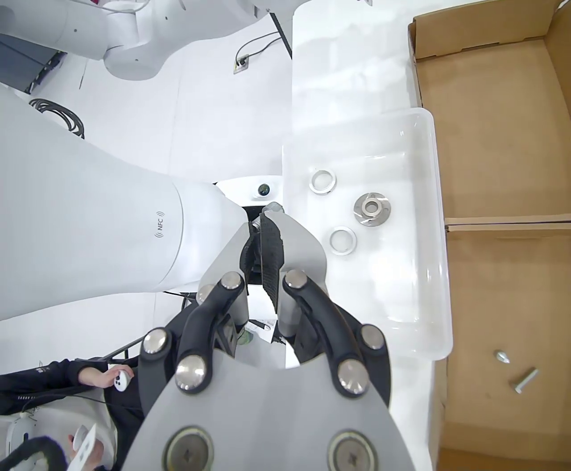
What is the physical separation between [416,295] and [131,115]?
2.405m

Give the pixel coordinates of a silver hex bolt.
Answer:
(524, 380)

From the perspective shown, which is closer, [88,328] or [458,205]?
[458,205]

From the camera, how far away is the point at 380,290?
1.089ft

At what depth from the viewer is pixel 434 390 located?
0.274 meters

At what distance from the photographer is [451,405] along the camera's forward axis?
0.883 feet

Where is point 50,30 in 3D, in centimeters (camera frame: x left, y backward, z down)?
(31.2, -26.3, -27.8)

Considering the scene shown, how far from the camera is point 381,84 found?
14.37 inches

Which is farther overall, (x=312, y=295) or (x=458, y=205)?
(x=458, y=205)

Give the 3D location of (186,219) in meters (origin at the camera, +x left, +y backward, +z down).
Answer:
(0.142, -0.351, -0.013)

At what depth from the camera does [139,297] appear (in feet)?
4.997

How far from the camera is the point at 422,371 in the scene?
29.2cm

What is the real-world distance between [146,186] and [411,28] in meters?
0.468

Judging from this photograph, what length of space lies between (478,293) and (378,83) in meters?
0.374

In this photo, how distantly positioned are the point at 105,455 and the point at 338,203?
1.185 m

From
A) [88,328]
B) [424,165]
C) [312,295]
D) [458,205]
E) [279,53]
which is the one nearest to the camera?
[312,295]

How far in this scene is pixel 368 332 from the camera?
72 millimetres

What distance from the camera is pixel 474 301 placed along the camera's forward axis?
0.275 m
